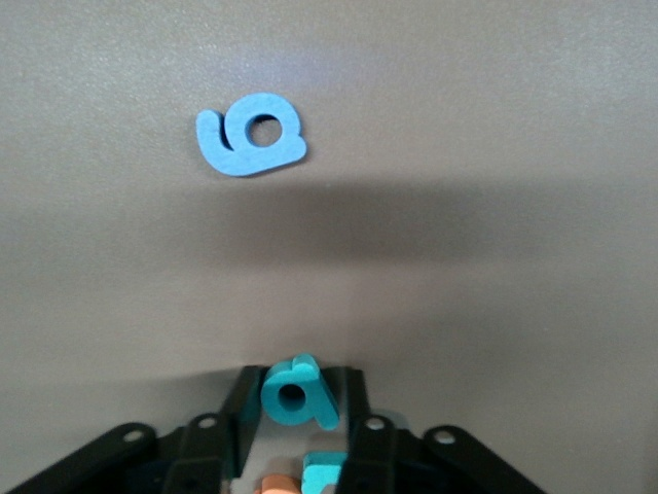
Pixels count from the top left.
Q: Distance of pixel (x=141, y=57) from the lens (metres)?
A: Estimated at 0.129 m.
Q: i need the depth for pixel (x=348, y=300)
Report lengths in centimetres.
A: 15.3 cm.
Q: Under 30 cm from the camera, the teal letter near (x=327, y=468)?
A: Yep
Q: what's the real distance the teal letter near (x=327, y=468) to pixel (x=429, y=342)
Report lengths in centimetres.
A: Around 6.6 cm.
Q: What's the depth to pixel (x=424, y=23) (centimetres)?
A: Somewhere near 13.3 cm.
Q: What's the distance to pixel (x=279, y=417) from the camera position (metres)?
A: Roughly 0.150 m.
